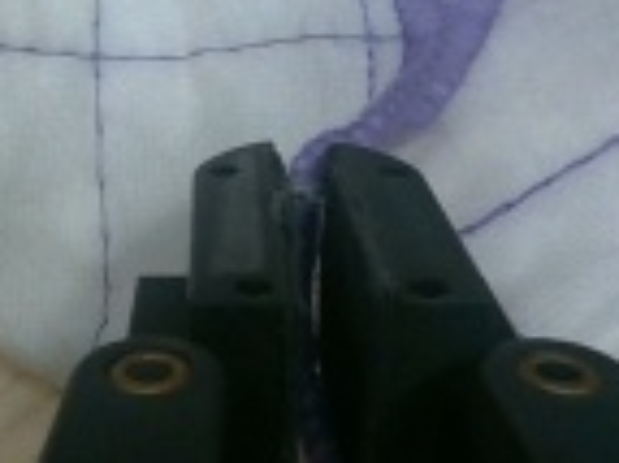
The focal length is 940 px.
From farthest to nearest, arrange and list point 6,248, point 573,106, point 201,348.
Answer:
point 573,106 → point 6,248 → point 201,348

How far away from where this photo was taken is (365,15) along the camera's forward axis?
0.130 m

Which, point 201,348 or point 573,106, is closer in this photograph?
point 201,348

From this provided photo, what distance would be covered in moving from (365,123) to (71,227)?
41 mm

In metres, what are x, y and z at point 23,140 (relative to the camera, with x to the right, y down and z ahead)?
(-0.034, -0.011, 0.107)

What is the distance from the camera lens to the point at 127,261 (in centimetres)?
10.7

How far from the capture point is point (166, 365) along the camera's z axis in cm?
7.3

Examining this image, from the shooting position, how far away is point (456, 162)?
0.121 meters

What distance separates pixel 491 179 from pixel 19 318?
2.35 inches

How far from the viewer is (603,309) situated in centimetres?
10.9

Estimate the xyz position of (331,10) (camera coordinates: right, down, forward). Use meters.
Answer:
(0.003, -0.031, 0.130)

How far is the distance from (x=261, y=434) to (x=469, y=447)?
0.66 inches

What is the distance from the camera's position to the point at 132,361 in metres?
0.073

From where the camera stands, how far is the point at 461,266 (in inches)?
3.23

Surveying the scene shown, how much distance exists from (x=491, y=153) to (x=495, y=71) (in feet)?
0.046

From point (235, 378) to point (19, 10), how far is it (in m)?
0.061

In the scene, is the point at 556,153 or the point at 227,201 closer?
the point at 227,201

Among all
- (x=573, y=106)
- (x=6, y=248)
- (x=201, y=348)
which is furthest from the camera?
(x=573, y=106)

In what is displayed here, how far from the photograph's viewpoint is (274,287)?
0.080 meters

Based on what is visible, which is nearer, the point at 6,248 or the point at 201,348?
the point at 201,348

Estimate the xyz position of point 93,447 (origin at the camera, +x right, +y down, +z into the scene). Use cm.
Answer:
(-1.5, 1.5, 6.3)

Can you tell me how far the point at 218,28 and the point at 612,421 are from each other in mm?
77

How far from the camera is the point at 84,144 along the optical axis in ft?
0.364
